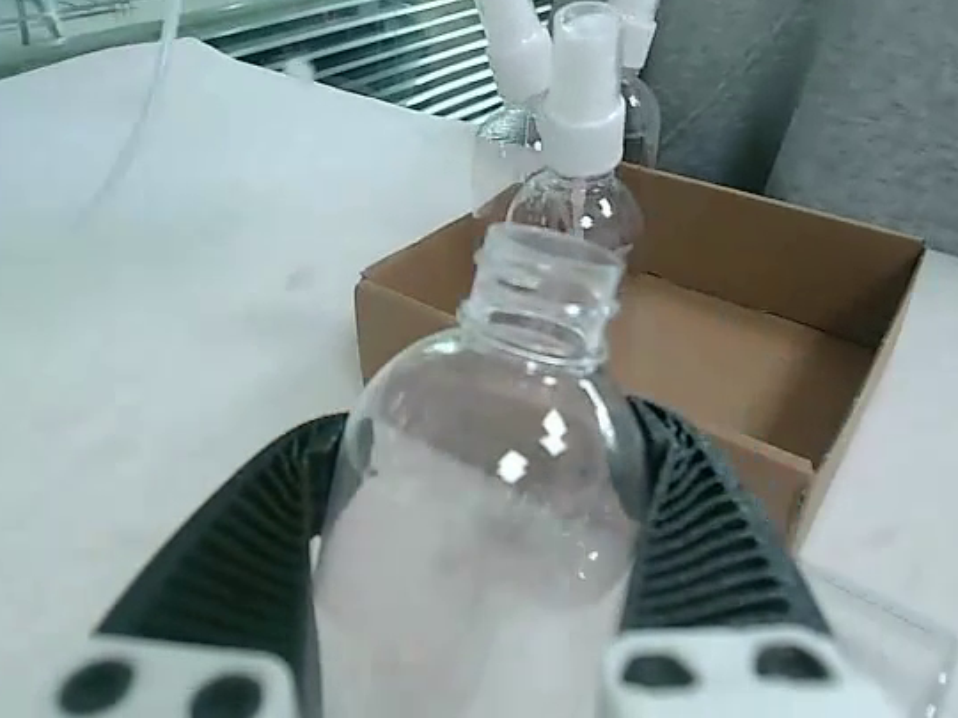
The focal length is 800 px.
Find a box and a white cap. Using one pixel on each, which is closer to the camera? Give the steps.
Box: at (758, 319), depth: about 34.6 cm
White cap: at (517, 36), depth: about 26.0 cm
Compare the depths: 26.0 < 34.6
Closer: white cap
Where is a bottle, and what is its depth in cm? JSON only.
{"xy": [486, 506], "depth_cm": 10.9}
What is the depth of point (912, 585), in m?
0.23
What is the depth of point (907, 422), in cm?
29.3
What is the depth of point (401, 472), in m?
0.11
